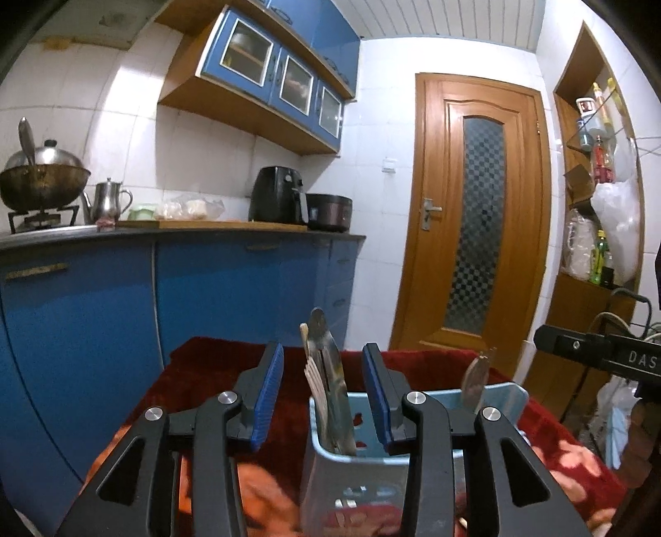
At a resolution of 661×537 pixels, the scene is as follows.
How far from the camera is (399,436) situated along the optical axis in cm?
6.1

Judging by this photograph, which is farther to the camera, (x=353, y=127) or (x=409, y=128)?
(x=353, y=127)

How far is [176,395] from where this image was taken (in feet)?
0.855

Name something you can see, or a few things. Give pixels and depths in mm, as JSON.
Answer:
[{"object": "steel knife", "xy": [331, 372], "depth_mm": 146}, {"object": "wooden door", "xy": [475, 215], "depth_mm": 1204}, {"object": "light blue plastic utensil holder", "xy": [502, 397], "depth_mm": 175}, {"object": "fork", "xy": [475, 378], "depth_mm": 156}]

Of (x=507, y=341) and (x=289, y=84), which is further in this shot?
(x=507, y=341)

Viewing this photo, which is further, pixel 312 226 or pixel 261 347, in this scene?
pixel 312 226

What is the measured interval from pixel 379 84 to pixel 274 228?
4.476 feet

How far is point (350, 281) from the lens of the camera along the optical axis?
1540 millimetres

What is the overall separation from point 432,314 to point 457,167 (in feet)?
2.842

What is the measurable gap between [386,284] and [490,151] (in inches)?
40.91

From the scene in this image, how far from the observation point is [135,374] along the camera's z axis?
1.448 ft

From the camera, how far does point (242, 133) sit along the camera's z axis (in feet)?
3.754

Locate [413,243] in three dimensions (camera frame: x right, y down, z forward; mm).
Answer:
(506, -227, 1385)

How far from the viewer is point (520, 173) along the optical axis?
1.026 metres

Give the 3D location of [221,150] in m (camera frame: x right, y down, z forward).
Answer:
(-0.511, -0.654, 1.068)

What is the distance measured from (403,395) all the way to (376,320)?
5.049 feet

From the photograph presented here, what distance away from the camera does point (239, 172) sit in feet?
3.975

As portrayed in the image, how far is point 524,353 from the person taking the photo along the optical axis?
3.755 ft
